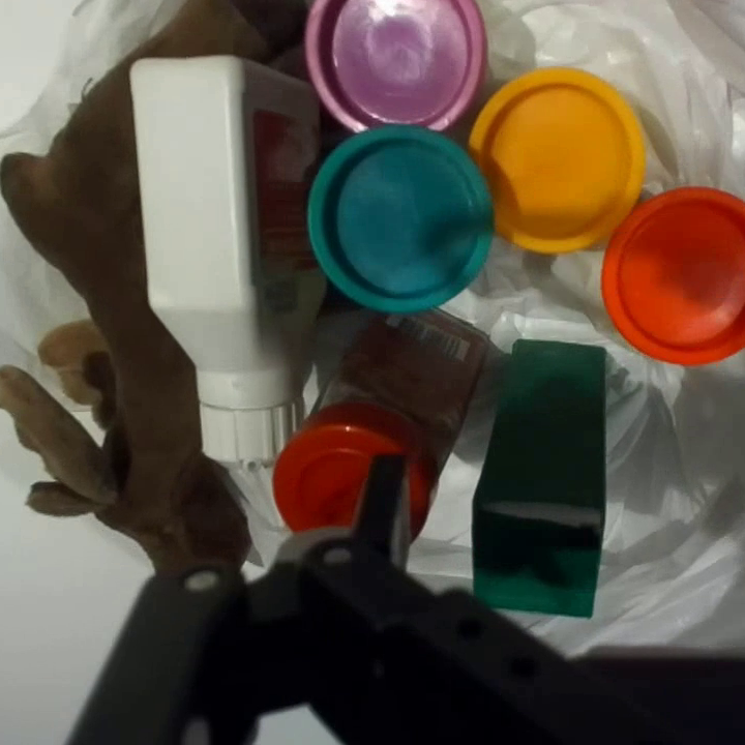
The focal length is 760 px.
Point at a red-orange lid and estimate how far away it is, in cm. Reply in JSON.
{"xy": [690, 275], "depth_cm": 22.3}
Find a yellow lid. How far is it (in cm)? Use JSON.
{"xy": [557, 148], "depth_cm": 21.4}
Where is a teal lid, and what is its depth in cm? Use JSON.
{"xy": [400, 215], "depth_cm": 20.5}
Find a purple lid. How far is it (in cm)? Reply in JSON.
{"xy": [396, 50], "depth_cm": 21.1}
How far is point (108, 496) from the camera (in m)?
0.273
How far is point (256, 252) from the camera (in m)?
0.207
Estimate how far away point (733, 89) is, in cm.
23.8
